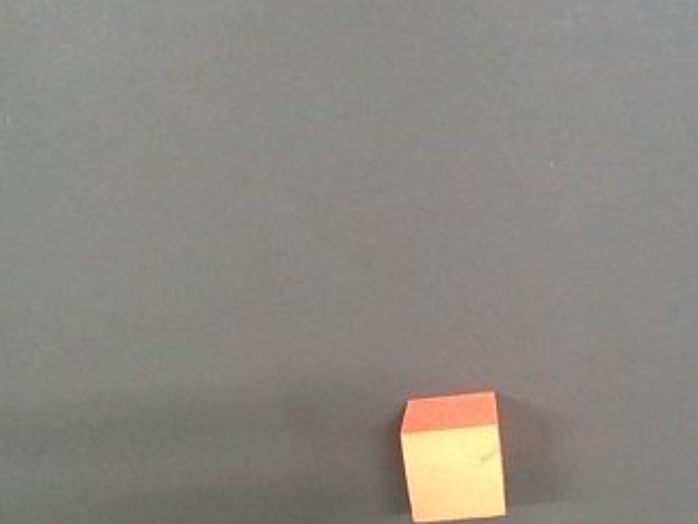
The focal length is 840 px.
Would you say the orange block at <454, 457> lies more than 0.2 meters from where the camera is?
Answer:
yes
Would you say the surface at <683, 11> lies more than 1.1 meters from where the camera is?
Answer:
no
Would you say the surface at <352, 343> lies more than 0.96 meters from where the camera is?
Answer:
no
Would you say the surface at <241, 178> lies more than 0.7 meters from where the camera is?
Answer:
no
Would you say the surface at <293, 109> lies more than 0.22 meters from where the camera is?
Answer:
yes
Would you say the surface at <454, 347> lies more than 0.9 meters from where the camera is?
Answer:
no
